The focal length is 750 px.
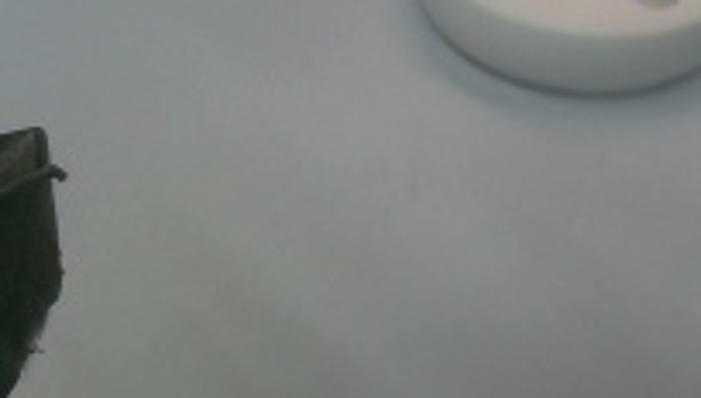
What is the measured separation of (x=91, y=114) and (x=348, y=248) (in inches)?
4.14

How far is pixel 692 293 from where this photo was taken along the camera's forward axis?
0.663ft

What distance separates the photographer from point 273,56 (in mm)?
267

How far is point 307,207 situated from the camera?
0.739 feet

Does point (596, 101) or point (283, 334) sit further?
point (596, 101)

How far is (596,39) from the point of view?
0.740ft

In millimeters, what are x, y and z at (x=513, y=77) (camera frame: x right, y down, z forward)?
(55, -41, 248)

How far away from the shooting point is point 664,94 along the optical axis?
24.7 cm

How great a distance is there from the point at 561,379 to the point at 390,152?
8.5cm

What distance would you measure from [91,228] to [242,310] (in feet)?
0.183

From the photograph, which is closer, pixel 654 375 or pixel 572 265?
pixel 654 375

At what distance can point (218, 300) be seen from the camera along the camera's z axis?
0.208m

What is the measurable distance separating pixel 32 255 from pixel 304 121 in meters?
0.169

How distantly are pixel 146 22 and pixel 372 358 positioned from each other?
0.163 meters

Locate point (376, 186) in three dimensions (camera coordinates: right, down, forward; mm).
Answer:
(8, -4, 229)

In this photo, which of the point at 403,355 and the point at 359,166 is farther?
the point at 359,166

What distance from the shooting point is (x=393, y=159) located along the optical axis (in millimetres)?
235

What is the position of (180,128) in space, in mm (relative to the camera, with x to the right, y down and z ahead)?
(-57, -24, 248)

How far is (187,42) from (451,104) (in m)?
0.102

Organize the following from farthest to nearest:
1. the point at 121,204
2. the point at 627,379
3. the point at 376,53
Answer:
1. the point at 376,53
2. the point at 121,204
3. the point at 627,379

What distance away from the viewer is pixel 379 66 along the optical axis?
0.857 ft

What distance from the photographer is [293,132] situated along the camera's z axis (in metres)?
0.244

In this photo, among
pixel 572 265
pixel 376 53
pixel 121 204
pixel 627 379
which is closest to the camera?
pixel 627 379
